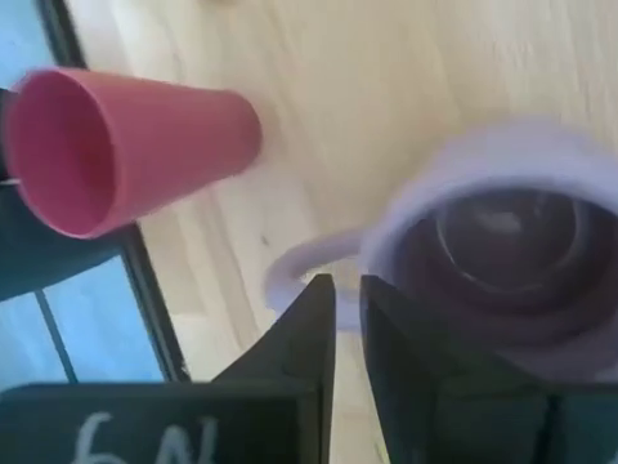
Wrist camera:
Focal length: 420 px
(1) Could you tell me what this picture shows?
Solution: A close-up from a gripper's camera shows a pinkish-red cup lying on its side and a lilac mug near the dark gripper fingers.
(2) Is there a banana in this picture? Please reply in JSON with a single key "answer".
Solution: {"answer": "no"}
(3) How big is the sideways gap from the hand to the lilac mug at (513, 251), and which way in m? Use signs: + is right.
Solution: 0.088
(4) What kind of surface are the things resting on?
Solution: They are on a light wooden surface.
